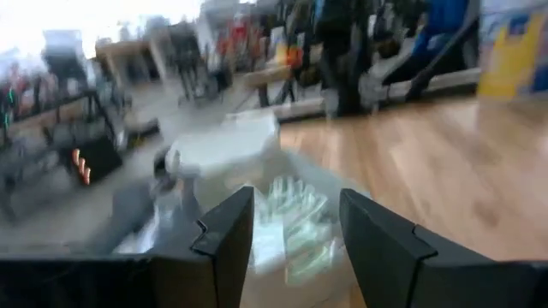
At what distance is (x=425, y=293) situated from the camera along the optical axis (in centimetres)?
5.8

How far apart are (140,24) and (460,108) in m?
4.708

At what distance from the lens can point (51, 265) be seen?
0.034 meters

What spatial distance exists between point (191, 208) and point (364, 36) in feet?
1.285

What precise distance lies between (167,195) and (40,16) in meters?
4.474

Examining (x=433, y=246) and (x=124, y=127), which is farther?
(x=124, y=127)

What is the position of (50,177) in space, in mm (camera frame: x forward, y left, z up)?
(3169, 2614, -243)

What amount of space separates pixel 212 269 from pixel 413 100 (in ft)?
2.343

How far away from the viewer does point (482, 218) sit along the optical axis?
29.3 cm

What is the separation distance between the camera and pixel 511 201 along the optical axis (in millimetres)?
306

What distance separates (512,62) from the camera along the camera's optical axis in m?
0.487

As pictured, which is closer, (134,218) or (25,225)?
(134,218)

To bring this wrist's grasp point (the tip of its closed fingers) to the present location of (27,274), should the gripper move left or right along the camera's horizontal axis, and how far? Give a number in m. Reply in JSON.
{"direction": "left", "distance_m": 0.040}

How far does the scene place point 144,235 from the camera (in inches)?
14.50

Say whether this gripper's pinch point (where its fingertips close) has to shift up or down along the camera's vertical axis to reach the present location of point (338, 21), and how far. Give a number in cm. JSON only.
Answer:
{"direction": "up", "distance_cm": 24.5}

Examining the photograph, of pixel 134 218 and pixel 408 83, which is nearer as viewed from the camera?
pixel 134 218

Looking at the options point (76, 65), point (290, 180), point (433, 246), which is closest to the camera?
point (433, 246)

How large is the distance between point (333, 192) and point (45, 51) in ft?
14.001

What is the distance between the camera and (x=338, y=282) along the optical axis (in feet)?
0.828

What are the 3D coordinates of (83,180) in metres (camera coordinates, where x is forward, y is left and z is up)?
(3.100, 2.175, -0.275)

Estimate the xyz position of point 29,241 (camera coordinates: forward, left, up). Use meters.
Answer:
(2.213, 1.990, -0.687)

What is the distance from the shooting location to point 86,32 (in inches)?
148.00

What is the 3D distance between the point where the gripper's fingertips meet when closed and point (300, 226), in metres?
0.175

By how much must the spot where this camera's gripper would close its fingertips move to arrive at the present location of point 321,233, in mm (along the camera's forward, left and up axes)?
(145, -31, -52)

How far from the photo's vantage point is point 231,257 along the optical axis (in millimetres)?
69

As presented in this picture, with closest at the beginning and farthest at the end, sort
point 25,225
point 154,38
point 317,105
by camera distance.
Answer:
1. point 317,105
2. point 25,225
3. point 154,38

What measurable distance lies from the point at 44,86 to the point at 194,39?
2079 mm
